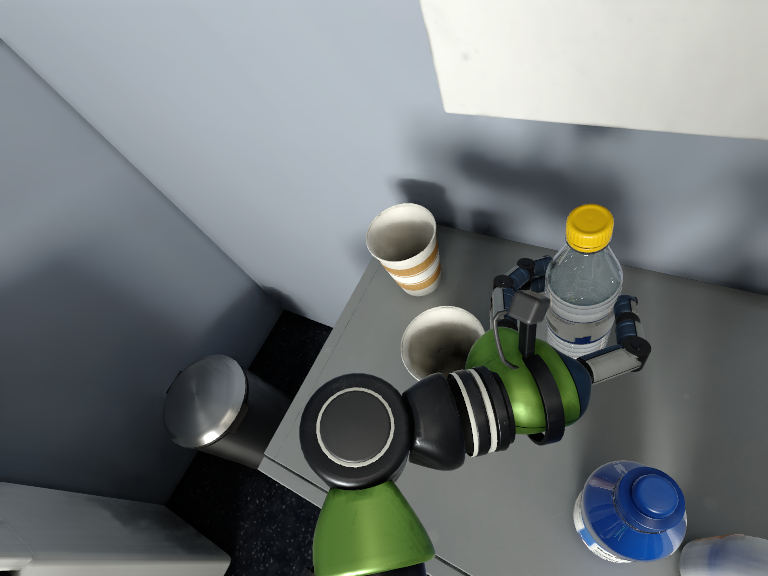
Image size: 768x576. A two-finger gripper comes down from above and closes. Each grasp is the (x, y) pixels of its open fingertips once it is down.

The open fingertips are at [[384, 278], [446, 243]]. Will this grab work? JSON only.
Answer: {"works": true}

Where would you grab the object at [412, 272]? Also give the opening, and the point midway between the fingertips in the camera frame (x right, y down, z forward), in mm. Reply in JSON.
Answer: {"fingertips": [[382, 278], [448, 250]], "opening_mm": 90, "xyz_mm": [39, -29, 566]}

